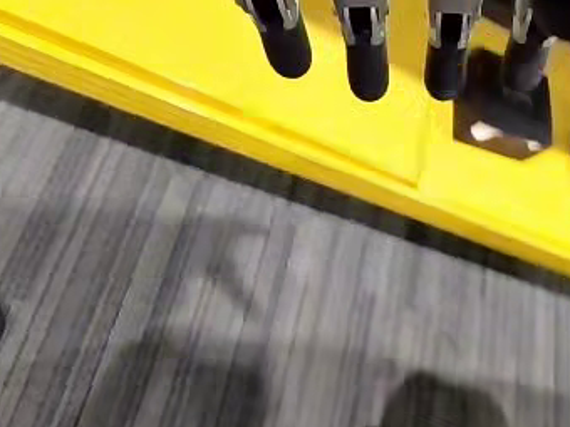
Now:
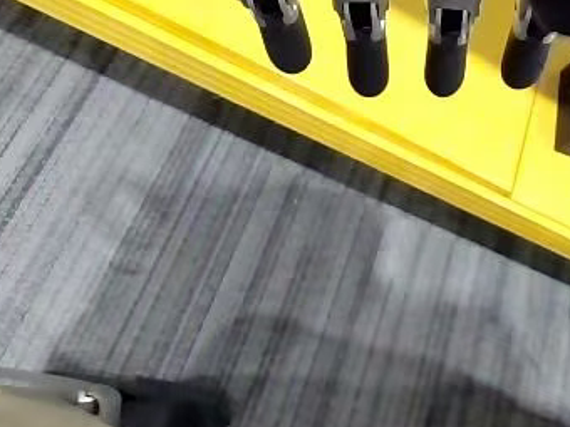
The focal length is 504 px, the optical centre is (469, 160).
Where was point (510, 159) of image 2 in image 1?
[411, 152]
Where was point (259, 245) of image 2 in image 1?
[163, 255]
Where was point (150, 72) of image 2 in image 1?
[25, 84]
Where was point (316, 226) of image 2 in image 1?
[224, 232]
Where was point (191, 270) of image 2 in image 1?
[90, 287]
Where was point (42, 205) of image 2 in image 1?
out of view
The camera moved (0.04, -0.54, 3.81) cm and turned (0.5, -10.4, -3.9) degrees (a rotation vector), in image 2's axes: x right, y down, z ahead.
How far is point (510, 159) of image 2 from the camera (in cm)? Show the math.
Same point in image 1: (411, 152)
Lens distortion: small
With the camera's turn undone = (411, 152) rotated by (-0.5, 10.4, 3.9) degrees = (503, 156)
Parallax in x = 503 - 510 = -7 px, too small to triangulate
Depth ~ 48.2 cm
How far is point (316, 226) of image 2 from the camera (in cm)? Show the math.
Same point in image 1: (224, 232)
Lens distortion: small
With the camera's turn undone = (224, 232) rotated by (-0.5, 10.4, 3.9) degrees = (325, 219)
Parallax in x = 325 - 316 = 9 px, too small to triangulate
Depth ~ 59.9 cm
